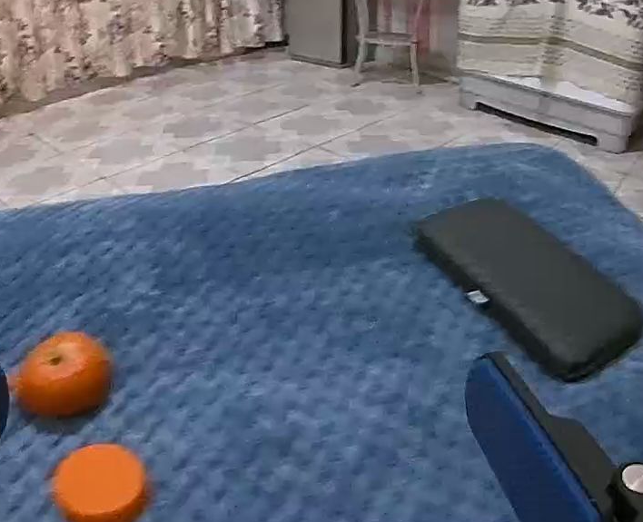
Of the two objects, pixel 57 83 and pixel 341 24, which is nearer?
pixel 57 83

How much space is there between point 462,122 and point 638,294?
1875 mm

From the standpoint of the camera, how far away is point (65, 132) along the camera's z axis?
1.96 meters

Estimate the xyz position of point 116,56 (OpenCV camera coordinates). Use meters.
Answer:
(-0.955, -0.964, 2.401)

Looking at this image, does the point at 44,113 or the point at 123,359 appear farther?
the point at 44,113

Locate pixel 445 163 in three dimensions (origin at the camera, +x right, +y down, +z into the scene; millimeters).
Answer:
(104, -78, 454)

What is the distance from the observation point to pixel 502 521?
0.21 meters

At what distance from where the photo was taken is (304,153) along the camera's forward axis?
1800 millimetres

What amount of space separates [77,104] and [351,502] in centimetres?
241.8

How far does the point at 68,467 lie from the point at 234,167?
5.079 feet

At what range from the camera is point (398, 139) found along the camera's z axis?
192.9 centimetres

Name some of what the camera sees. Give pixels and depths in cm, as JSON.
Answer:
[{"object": "blue quilted cloth-covered tabletop", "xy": [325, 318], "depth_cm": 31.7}, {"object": "whole orange mandarin", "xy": [62, 372], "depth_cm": 23.9}, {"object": "black oblong zip case", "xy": [529, 300], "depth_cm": 31.0}]

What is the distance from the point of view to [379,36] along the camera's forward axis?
2528 mm

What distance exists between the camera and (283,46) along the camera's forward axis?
10.009ft

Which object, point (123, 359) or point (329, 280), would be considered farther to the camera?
point (329, 280)

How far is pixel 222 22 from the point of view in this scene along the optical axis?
270.7 centimetres

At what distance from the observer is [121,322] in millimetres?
304

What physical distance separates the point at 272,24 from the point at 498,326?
2.96 metres
